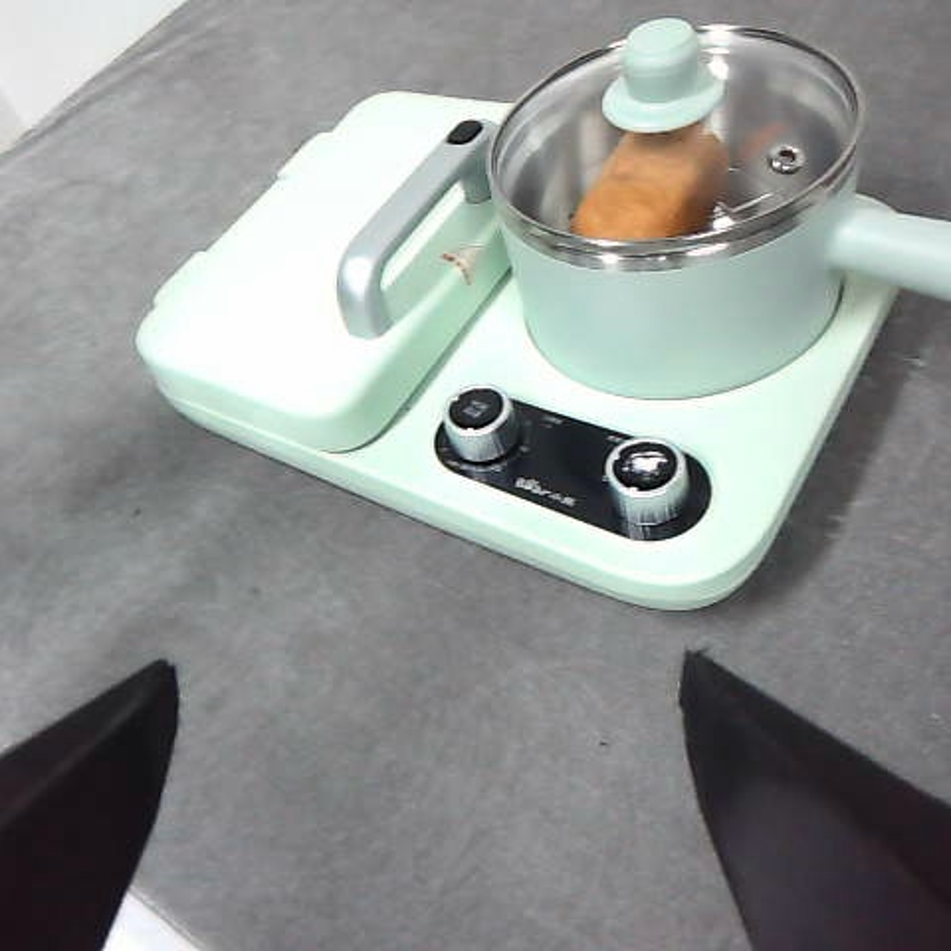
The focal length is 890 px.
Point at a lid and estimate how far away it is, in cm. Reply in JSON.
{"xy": [771, 94], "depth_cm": 40.2}
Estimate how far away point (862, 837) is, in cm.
7.9
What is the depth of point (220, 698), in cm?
44.6
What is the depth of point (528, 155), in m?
0.415
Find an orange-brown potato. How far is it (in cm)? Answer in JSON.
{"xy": [660, 183], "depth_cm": 38.2}
